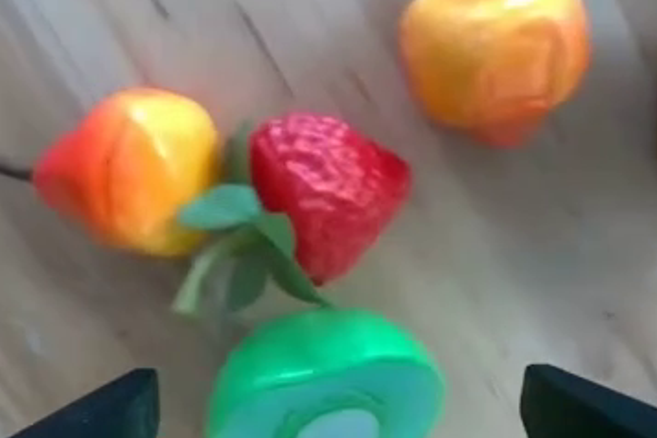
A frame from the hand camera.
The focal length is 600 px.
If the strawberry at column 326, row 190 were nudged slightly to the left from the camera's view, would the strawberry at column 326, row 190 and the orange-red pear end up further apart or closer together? closer together
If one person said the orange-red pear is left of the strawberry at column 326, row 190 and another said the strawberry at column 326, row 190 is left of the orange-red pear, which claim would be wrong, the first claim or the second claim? the second claim
